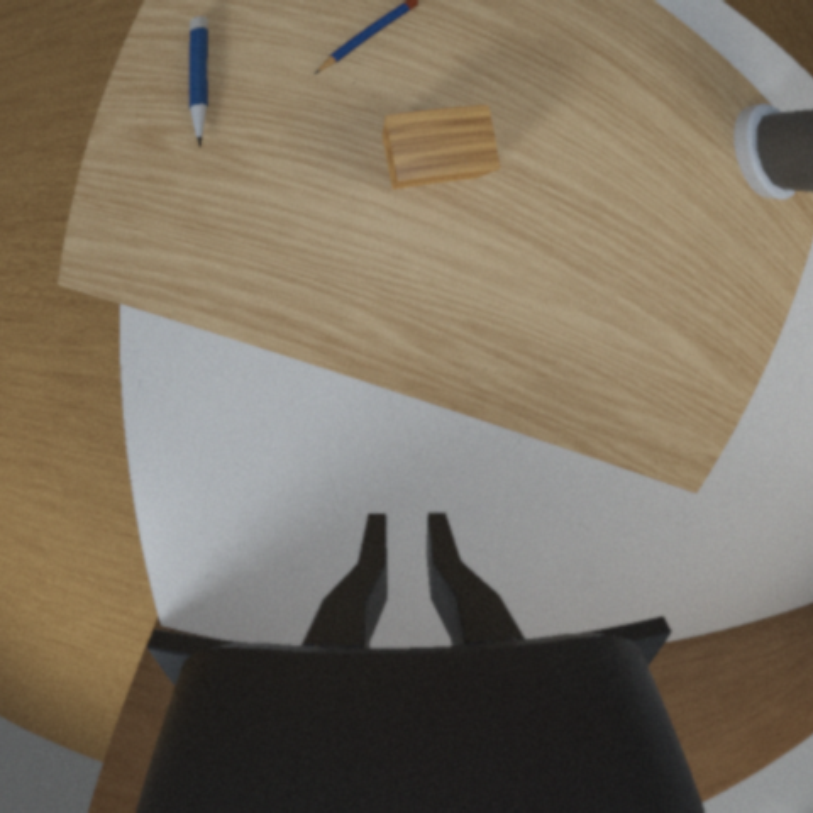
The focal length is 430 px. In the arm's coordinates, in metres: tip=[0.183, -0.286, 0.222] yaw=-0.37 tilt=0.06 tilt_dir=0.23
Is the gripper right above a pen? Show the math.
Pen: at (368, 33)
Where the gripper would land: (382, 352)
Error right in the picture ≈ -0.007 m
Error up in the picture ≈ 0.228 m
Picture right, in the arm's axes = (cos(yaw), sin(yaw)) = (cos(-0.37), sin(-0.37)) = (0.932, -0.362)
Picture up, in the arm's axes = (-sin(yaw), cos(yaw)) = (0.362, 0.932)
Move = error right * picture right + error up * picture up = -0.007 * (0.932, -0.362) + 0.228 * (0.362, 0.932) = (0.076, 0.215) m
Goal = tip + move = (0.183, -0.286) + (0.076, 0.215) = (0.259, -0.071) m
Distance to move = sqrt(0.076^2 + 0.215^2) = 0.228 m
Lined up (within 0.02 m)? 0.228 >= 0.02, so no
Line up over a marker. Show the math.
Marker: at (199, 73)
Where the gripper would land: (382, 352)
Error right in the picture ≈ -0.119 m
Error up in the picture ≈ 0.208 m
Picture right, in the arm's axes = (cos(yaw), sin(yaw)) = (cos(-0.37), sin(-0.37)) = (0.932, -0.362)
Picture up, in the arm's axes = (-sin(yaw), cos(yaw)) = (0.362, 0.932)
Move = error right * picture right + error up * picture up = -0.119 * (0.932, -0.362) + 0.208 * (0.362, 0.932) = (-0.036, 0.237) m
Goal = tip + move = (0.183, -0.286) + (-0.036, 0.237) = (0.147, -0.049) m
Distance to move = sqrt((-0.036)^2 + 0.237^2) = 0.240 m
Lined up before the move (within 0.02 m)? 0.240 >= 0.02, so no
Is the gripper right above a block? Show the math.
Block: at (439, 146)
Where the gripper would land: (382, 352)
Error right in the picture ≈ 0.030 m
Error up in the picture ≈ 0.135 m
Picture right, in the arm's axes = (cos(yaw), sin(yaw)) = (cos(-0.37), sin(-0.37)) = (0.932, -0.362)
Picture up, in the arm's axes = (-sin(yaw), cos(yaw)) = (0.362, 0.932)
Move = error right * picture right + error up * picture up = 0.030 * (0.932, -0.362) + 0.135 * (0.362, 0.932) = (0.077, 0.115) m
Goal = tip + move = (0.183, -0.286) + (0.077, 0.115) = (0.260, -0.171) m
Distance to move = sqrt(0.077^2 + 0.115^2) = 0.138 m
Lined up (within 0.02 m)? 0.138 >= 0.02, so no
